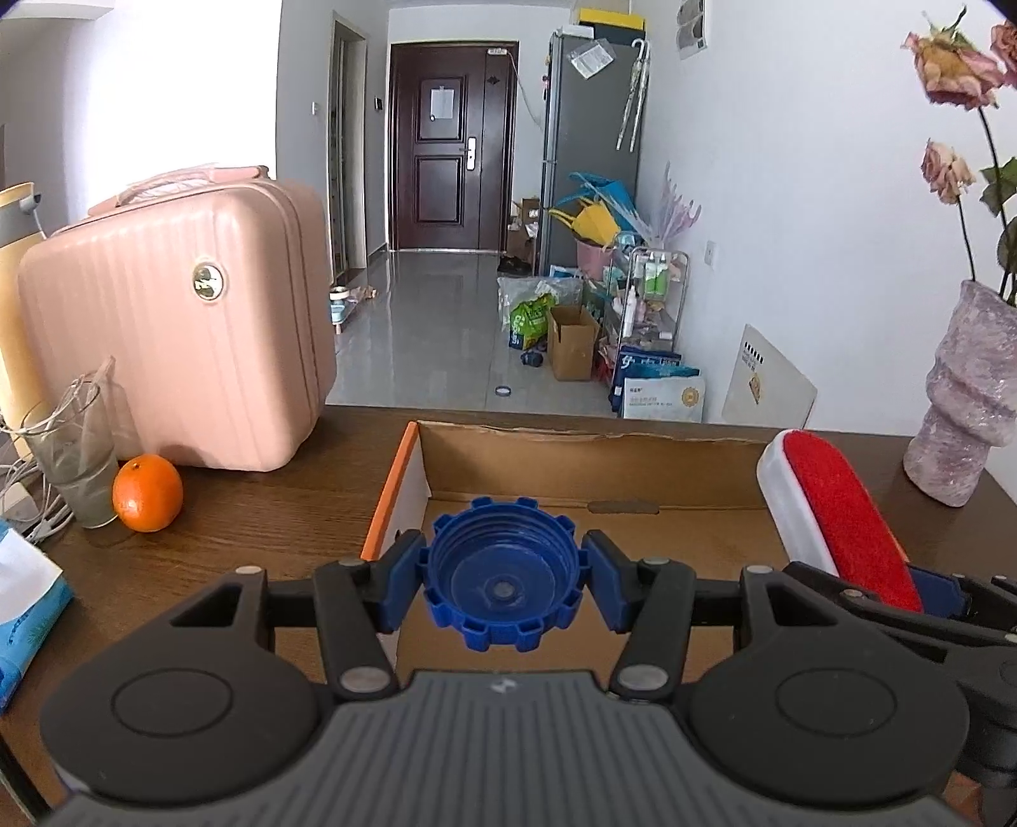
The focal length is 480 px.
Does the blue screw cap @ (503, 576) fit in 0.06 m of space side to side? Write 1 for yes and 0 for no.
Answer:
1
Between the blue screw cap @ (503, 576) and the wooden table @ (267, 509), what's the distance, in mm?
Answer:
274 mm
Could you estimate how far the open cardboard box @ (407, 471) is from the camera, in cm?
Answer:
29.8 cm
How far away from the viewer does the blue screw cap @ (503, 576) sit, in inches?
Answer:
5.6 in
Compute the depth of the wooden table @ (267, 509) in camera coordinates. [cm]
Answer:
34.1 cm
